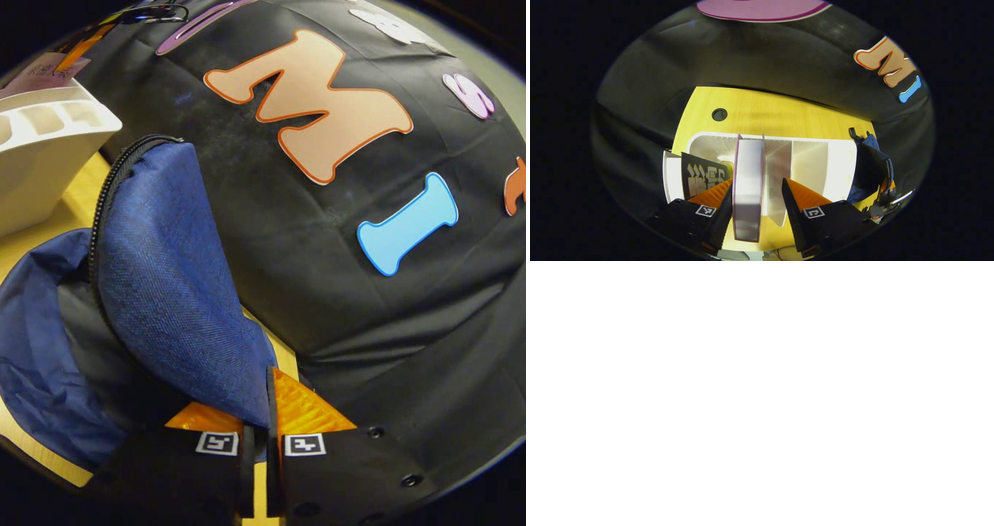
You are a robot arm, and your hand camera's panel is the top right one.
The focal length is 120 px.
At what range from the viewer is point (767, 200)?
26.5 centimetres

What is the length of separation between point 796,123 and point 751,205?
34.8cm

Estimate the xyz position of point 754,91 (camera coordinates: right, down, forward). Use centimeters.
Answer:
(-3.1, -17.5, 39.8)

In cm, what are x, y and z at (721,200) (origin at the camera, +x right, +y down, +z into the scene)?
(-3.8, 6.8, 8.3)

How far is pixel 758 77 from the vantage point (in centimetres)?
30.7

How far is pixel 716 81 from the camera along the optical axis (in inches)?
12.66

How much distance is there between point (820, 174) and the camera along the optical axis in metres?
0.217

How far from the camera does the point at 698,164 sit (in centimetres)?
12.1

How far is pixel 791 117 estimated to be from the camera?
15.70 inches

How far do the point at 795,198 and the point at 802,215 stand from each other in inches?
1.12

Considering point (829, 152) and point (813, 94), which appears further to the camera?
point (813, 94)

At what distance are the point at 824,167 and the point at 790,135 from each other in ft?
0.588

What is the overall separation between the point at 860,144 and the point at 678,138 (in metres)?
0.717

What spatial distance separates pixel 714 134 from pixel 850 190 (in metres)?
0.556

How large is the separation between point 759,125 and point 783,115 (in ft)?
0.328

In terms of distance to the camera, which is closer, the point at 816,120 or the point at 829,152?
the point at 829,152

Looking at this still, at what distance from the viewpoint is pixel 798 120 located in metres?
0.399

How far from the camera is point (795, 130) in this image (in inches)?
14.94

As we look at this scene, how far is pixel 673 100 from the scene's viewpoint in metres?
0.316

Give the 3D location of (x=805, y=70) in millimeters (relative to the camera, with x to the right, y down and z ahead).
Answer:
(110, -188, 248)

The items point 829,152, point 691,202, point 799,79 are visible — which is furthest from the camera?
point 799,79

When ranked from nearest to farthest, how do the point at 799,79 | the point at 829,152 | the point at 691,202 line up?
the point at 691,202
the point at 829,152
the point at 799,79

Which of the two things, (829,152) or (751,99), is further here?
(751,99)
